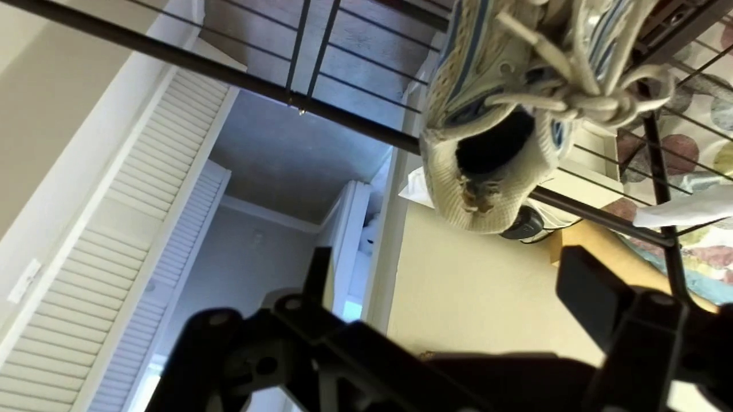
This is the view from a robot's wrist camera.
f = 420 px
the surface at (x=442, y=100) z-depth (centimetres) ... 20.5
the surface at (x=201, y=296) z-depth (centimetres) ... 218.5
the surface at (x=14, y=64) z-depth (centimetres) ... 101.0
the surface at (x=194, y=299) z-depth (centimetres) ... 217.0
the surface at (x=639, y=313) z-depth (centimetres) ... 10.7
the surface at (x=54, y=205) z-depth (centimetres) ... 103.2
